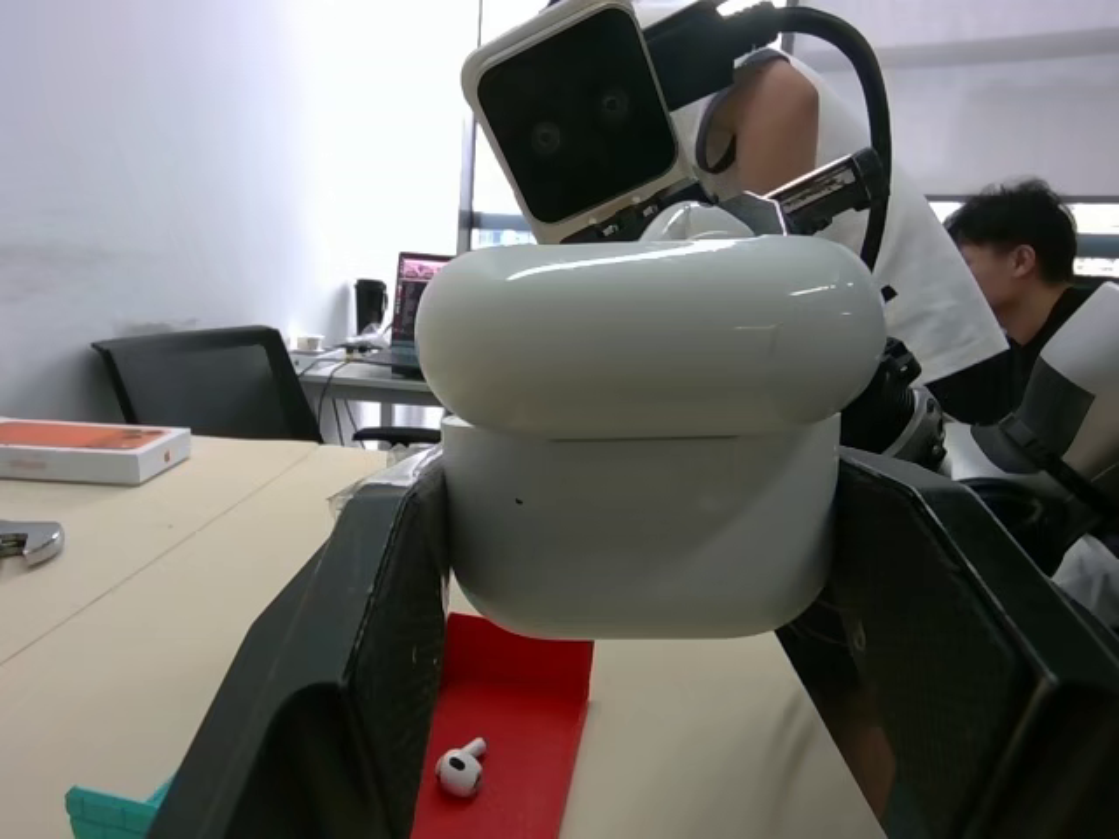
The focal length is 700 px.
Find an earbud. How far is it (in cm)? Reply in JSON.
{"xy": [457, 769], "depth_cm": 26.2}
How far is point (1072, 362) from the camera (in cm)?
29.7
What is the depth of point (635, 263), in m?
0.077
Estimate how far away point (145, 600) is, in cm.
40.8
